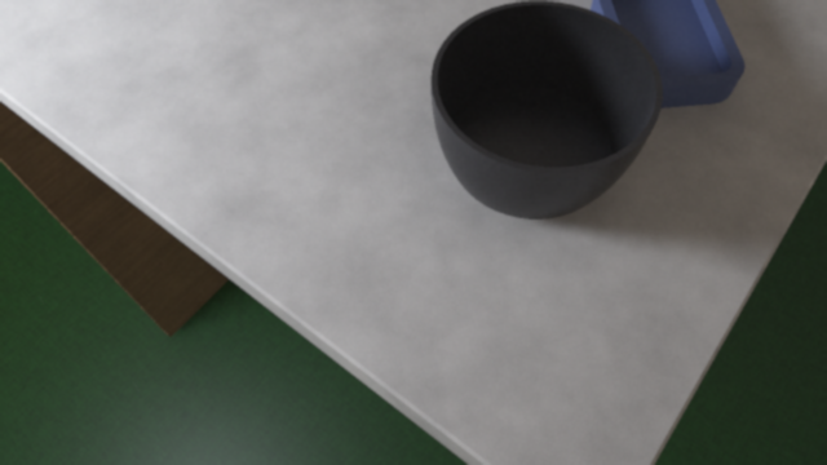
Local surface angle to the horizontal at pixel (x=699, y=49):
0 deg
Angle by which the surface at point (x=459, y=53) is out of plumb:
4 deg
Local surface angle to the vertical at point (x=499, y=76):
17 deg
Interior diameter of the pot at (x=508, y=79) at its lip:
12.6 cm
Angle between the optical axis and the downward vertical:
30 deg
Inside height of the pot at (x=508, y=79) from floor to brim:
6.3 cm
